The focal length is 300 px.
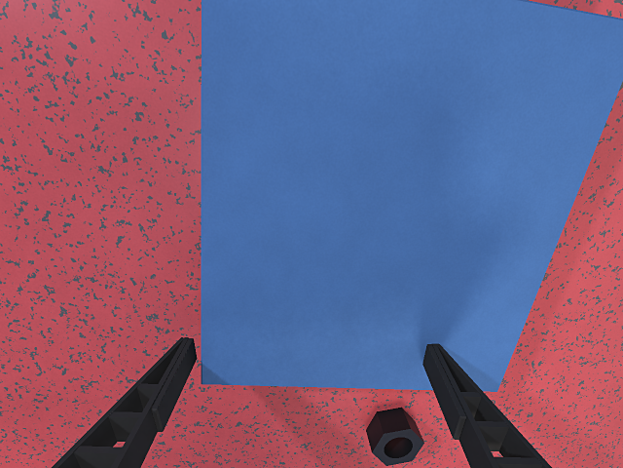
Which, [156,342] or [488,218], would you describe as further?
[156,342]

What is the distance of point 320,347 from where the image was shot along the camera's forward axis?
128 mm

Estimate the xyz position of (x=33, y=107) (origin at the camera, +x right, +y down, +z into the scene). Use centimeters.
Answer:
(-10.1, -4.6, 11.0)

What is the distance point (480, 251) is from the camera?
0.392 feet

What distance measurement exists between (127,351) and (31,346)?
0.042m

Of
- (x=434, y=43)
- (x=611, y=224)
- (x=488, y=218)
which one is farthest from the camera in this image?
(x=611, y=224)

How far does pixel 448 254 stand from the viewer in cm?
11.9

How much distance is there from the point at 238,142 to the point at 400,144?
0.178ft

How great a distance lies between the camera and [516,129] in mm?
105

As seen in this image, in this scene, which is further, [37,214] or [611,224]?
[611,224]

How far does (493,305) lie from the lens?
129 millimetres

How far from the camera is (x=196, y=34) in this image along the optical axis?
10.7 centimetres

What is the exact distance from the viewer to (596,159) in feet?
0.443

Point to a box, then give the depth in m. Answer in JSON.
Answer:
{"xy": [387, 180], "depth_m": 0.107}

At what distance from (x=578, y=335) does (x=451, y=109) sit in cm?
15.7

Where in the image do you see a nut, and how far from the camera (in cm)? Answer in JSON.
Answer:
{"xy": [392, 428], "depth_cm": 16.3}

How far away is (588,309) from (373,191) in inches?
5.86

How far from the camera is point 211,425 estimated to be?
0.167 metres

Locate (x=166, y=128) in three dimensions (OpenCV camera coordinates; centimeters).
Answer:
(-5.6, -4.1, 11.6)
